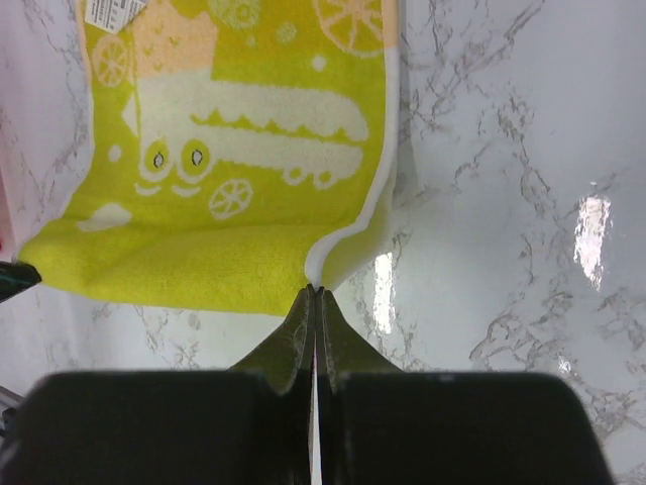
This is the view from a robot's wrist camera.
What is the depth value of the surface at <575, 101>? 16.5 cm.
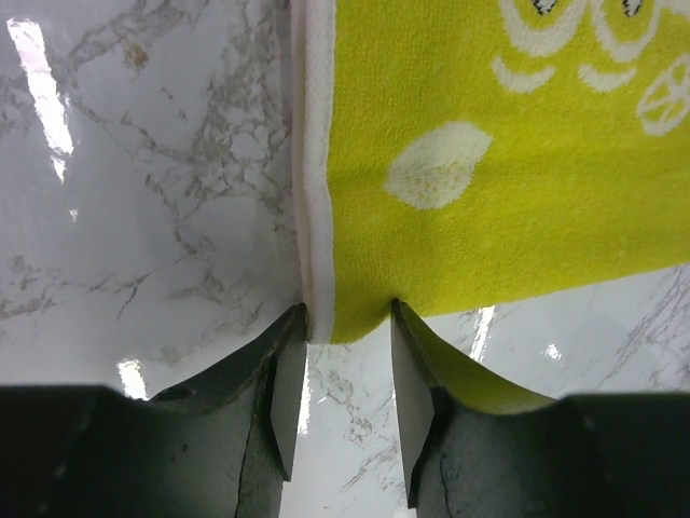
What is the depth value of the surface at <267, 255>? 13.5 cm.
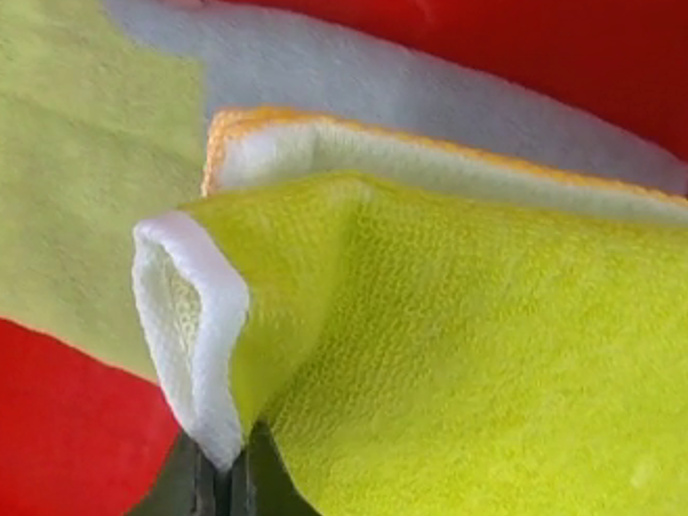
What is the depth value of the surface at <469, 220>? 15.0 cm.
